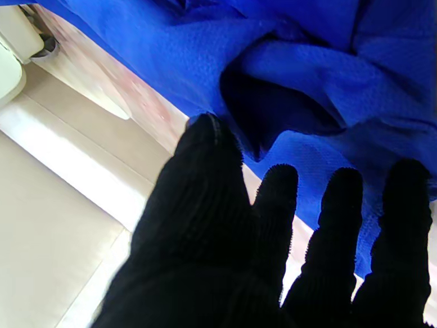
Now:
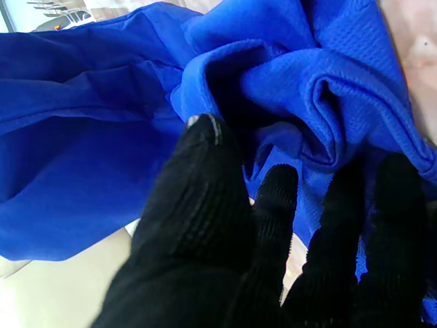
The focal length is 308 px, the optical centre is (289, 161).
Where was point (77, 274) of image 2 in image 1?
out of view
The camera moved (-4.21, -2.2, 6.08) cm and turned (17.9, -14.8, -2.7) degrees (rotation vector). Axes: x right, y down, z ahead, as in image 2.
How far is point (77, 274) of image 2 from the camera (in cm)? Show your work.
Match in image 1: out of view, so can't triangulate
Estimated depth ≈ 54.1 cm
